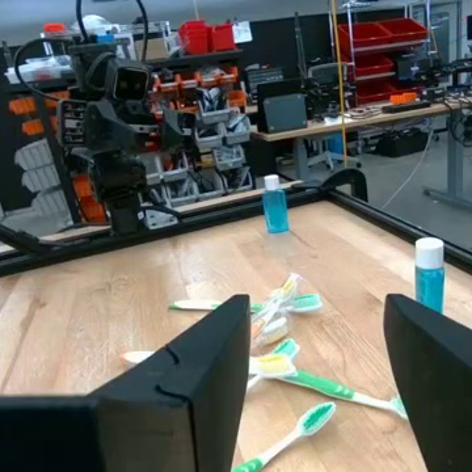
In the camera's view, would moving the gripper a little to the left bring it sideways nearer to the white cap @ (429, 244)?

No.

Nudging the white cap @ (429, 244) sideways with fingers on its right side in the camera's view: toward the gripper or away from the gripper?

Toward the gripper.

